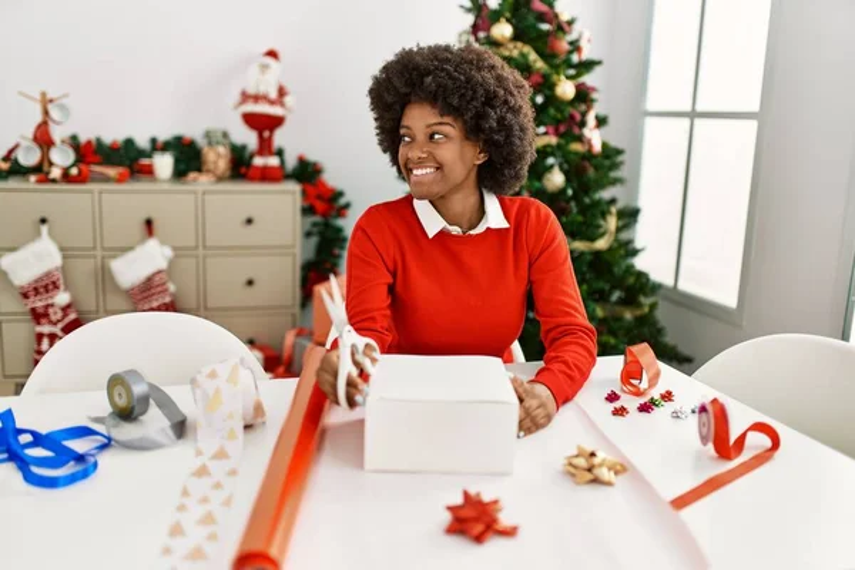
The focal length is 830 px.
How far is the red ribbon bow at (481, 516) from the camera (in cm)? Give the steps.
Endpoints: (445, 508), (518, 530)
True span: about 8.3 cm
Span in pixels = sqrt((518 - 445)^2 + (530 - 508)^2) = 76 px
Depth = focal length * true span / span in pixels = 830 * 8.3 / 76 = 90.6 cm
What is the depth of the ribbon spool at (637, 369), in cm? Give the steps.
Endpoints: (640, 342), (640, 397)
True span: about 9.0 cm
Span in pixels = 397 - 342 = 55 px
Depth = focal length * true span / span in pixels = 830 * 9.0 / 55 = 135.8 cm
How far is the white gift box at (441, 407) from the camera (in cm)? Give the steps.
Endpoints: (364, 414), (518, 414)
True span: about 19.2 cm
Span in pixels = 518 - 364 = 154 px
Depth = focal length * true span / span in pixels = 830 * 19.2 / 154 = 103.5 cm
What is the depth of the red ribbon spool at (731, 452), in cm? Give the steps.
Endpoints: (714, 398), (679, 510)
True span: about 15.8 cm
Span in pixels = sqrt((714 - 679)^2 + (510 - 398)^2) = 117 px
Depth = focal length * true span / span in pixels = 830 * 15.8 / 117 = 112.1 cm
